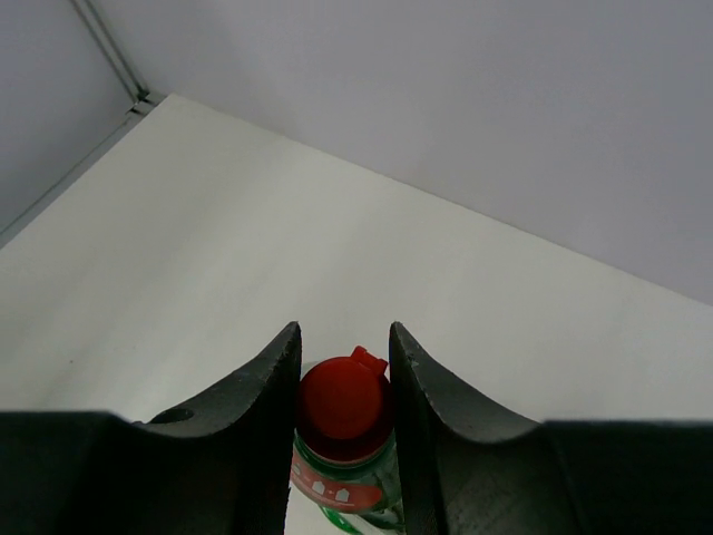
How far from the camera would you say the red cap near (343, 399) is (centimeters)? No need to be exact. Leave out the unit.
12
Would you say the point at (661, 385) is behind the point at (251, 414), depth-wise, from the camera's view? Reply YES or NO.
YES
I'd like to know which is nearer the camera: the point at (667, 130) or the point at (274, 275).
point at (667, 130)
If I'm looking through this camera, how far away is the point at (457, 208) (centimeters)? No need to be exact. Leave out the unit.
61
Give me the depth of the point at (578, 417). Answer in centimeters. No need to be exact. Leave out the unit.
46
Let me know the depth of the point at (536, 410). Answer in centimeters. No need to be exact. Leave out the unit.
47
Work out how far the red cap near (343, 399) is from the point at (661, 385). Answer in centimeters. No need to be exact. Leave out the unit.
50
